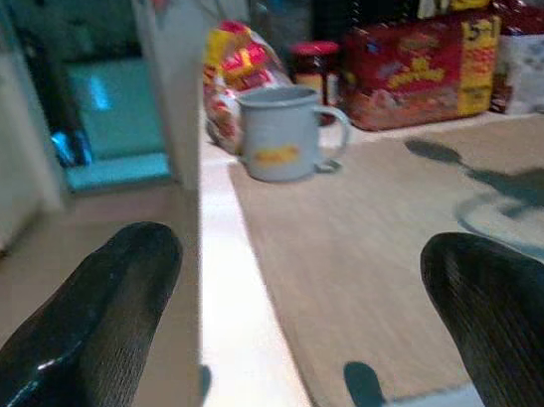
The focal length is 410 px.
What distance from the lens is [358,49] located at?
0.479 meters

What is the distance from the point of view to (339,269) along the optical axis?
26.5 cm

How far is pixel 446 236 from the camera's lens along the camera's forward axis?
9.5 cm

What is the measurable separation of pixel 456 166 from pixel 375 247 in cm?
16.6

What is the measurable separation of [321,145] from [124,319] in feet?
1.402

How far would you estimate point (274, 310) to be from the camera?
0.236 m

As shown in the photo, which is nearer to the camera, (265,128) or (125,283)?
(125,283)

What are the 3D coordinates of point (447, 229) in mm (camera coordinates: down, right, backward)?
(19, 127, -292)

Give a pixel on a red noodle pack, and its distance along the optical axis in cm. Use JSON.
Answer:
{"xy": [412, 61], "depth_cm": 47.3}

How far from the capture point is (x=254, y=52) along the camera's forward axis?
451 mm

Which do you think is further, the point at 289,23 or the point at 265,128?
the point at 289,23

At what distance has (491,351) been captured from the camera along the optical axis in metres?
0.074

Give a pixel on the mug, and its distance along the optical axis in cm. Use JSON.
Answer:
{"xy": [281, 146], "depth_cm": 37.8}

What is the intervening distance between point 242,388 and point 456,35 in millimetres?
460

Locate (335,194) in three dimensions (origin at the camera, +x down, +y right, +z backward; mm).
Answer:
(-8, 57, -363)

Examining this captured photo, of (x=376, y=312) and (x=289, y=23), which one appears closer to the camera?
(x=376, y=312)

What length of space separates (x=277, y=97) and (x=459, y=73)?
0.237 metres

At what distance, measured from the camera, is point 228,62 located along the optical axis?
1.472 feet

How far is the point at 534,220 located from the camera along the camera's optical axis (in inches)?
11.43
